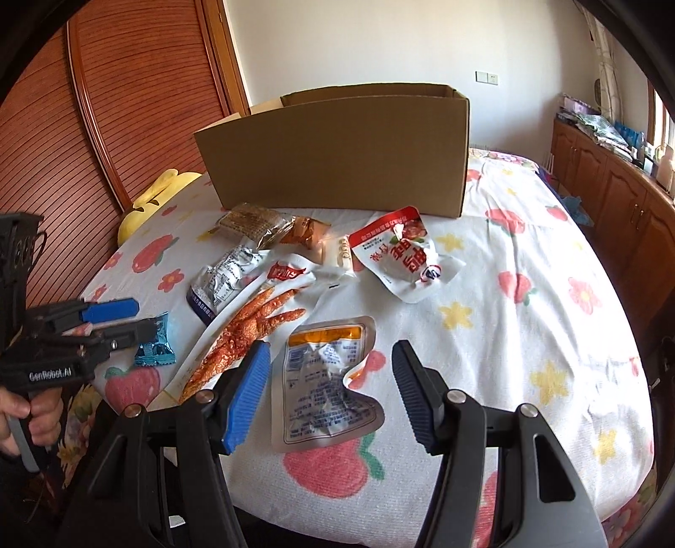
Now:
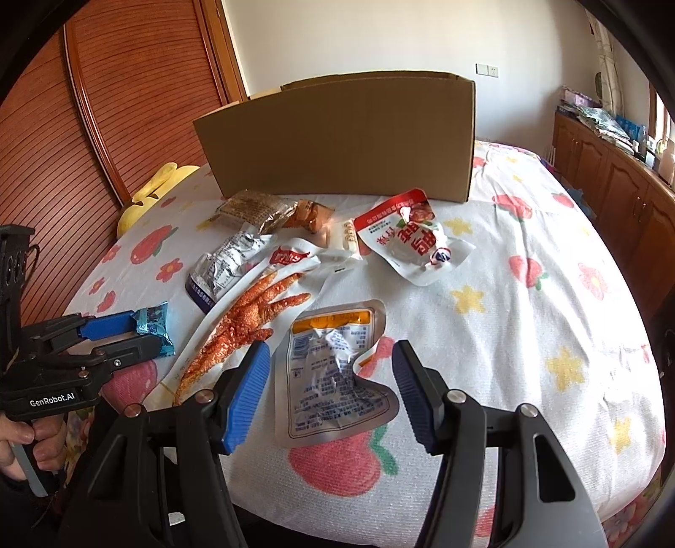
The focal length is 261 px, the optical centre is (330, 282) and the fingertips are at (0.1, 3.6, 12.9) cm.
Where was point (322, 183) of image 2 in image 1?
[319, 197]
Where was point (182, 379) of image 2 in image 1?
[185, 388]
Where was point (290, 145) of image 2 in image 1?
[288, 161]
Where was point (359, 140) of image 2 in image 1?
[355, 157]
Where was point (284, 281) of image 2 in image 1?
[281, 297]
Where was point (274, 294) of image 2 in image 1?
[272, 309]
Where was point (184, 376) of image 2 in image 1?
[186, 385]
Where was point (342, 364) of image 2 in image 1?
[333, 377]
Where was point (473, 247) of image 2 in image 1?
[464, 263]
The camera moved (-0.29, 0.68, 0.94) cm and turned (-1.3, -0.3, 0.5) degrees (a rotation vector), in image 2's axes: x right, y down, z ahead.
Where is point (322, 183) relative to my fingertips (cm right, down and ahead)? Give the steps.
In image 1: (319, 197)
Lens distortion: small
Corrected for the turn = (319, 197) rotated by (1.3, 0.3, -0.5) degrees = (320, 191)
Parallax in y = 191 - 183 = 8 px, too small to triangulate
Depth by eye ≈ 25.8 cm
Right of the camera ≈ -0.8 cm
Down from the camera ≈ -10.3 cm
From the fingertips = (right, down, depth) - fingertips = (-0.8, -10.3, 25.8) - (0.1, 3.6, 12.9) = (-0.9, -13.9, 12.9) cm
Between the fingers? no
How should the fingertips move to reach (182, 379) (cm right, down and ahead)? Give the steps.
In image 1: (185, 388)
Lens distortion: too large to triangulate
Depth by eye ≈ 12.3 cm
Right of the camera ≈ -8.4 cm
Down from the camera ≈ 5.5 cm
From the fingertips = (right, down, depth) - fingertips = (-8.4, 5.5, 12.3) - (0.1, 3.6, 12.9) = (-8.5, 1.9, -0.6) cm
Between the fingers? no
